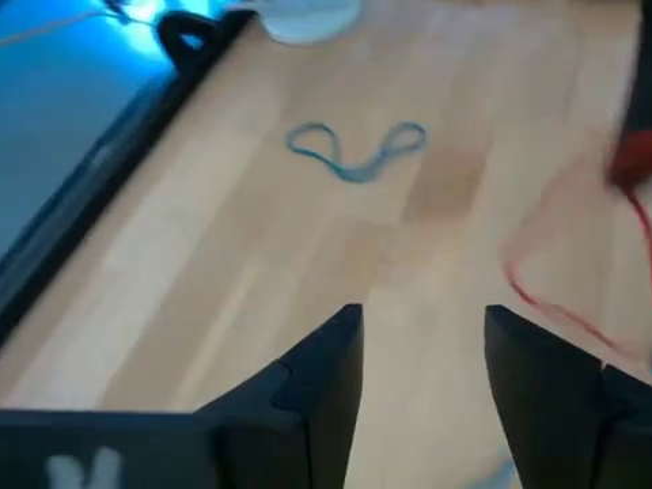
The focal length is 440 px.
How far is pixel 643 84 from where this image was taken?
0.419 feet

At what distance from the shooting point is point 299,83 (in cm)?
42.1

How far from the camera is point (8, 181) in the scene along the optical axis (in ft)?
6.191

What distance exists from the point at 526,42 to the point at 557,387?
40.2 cm

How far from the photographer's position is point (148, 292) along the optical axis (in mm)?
333

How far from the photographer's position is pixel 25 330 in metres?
0.342

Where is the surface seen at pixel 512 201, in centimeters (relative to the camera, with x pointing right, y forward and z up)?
(13.2, 29.9, 3.0)

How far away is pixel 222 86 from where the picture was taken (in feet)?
1.459

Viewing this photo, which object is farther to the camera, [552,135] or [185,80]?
[185,80]

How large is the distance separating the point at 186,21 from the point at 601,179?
41.5 centimetres

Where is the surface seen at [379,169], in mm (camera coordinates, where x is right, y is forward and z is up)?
(43, 343, 59)

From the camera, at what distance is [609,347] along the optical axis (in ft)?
0.768

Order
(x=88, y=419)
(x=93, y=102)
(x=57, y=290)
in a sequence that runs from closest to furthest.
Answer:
1. (x=88, y=419)
2. (x=57, y=290)
3. (x=93, y=102)

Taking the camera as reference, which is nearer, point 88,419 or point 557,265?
point 88,419

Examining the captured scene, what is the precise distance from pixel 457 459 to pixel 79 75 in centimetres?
251.3

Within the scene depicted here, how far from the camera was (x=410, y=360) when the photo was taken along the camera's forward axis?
25.9 centimetres

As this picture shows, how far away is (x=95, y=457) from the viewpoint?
3.8 centimetres

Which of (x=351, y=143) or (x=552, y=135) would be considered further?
(x=351, y=143)

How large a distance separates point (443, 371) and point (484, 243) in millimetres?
92

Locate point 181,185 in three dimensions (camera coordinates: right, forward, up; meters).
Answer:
(-0.121, 0.384, 0.050)

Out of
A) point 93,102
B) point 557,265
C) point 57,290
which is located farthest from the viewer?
point 93,102

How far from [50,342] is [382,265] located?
24.1 cm

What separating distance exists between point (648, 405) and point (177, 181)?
381 millimetres
